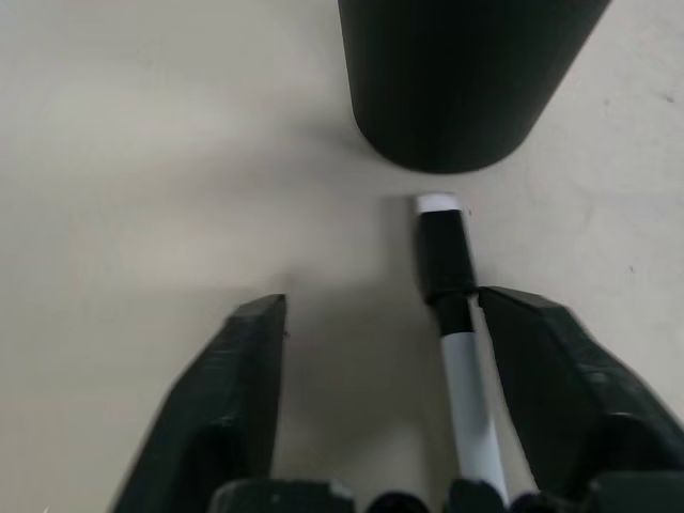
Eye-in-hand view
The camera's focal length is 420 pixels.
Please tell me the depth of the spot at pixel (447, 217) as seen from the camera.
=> 117 mm
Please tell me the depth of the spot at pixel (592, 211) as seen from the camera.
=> 123 mm
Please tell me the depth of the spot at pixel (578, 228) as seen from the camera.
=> 121 mm
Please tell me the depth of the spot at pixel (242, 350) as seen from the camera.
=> 71 mm
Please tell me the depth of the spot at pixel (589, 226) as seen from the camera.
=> 121 mm
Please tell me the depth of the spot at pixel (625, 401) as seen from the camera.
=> 62 mm
